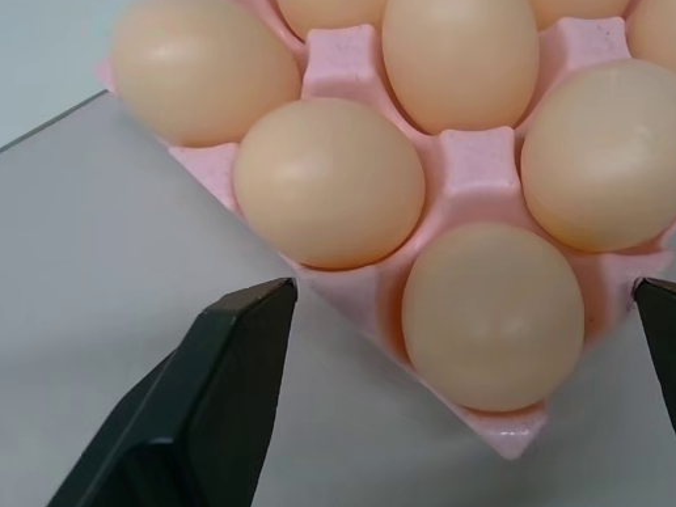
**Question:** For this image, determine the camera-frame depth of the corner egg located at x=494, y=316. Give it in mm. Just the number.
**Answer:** 91

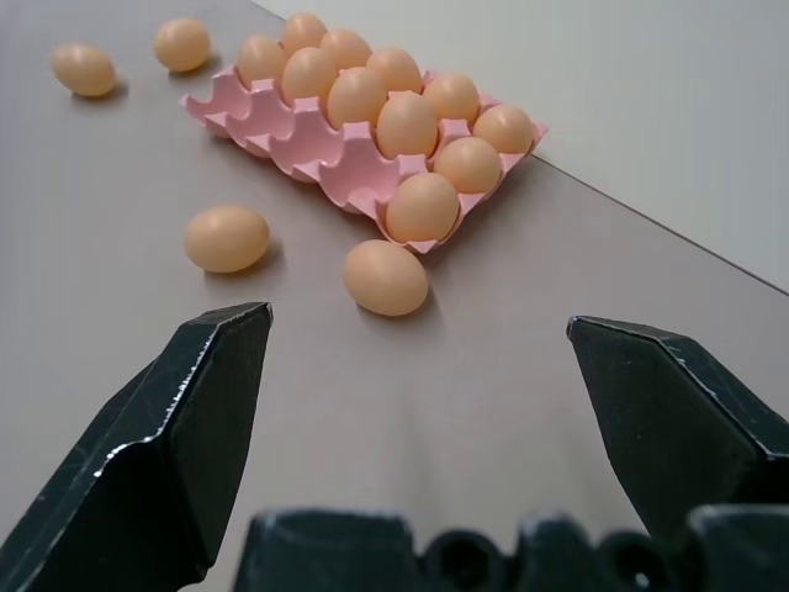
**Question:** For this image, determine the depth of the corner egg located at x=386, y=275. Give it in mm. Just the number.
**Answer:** 251

